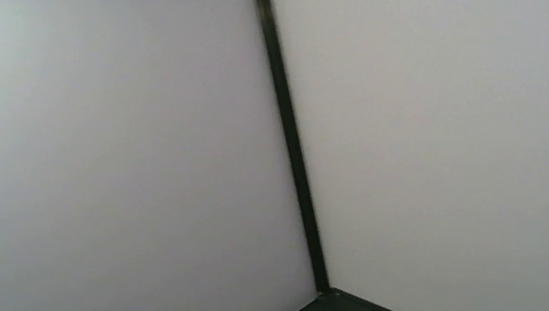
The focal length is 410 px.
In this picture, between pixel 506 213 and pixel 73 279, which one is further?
pixel 73 279

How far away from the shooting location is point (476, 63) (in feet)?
2.11

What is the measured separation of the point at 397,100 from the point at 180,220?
494 millimetres

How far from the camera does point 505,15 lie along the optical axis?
1.953 feet

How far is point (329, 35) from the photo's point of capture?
85.3 cm

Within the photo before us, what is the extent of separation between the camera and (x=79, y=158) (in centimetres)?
72.9

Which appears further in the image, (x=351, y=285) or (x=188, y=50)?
(x=351, y=285)

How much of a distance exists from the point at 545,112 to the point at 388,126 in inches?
10.53

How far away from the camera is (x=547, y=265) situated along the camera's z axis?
0.65m

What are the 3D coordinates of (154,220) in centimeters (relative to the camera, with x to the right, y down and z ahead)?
(-24.5, 13.2, 82.3)

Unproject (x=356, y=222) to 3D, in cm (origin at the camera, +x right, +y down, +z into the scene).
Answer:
(18.8, 15.3, 94.9)

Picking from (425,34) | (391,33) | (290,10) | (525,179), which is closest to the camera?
(525,179)

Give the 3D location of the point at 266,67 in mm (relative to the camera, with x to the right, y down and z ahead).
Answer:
(-20, -207, 981)

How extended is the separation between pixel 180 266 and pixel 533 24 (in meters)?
0.75

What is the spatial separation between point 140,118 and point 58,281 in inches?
13.22

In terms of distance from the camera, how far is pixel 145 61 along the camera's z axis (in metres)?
0.80

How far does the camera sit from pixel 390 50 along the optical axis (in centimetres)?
75.0

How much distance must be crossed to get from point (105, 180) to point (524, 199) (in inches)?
28.05

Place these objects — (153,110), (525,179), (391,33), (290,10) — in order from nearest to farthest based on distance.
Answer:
(525,179) → (391,33) → (153,110) → (290,10)

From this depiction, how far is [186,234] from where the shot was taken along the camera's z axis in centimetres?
87.0

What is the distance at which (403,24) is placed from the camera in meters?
0.72

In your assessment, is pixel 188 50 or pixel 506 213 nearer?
pixel 506 213

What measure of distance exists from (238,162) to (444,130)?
17.30 inches
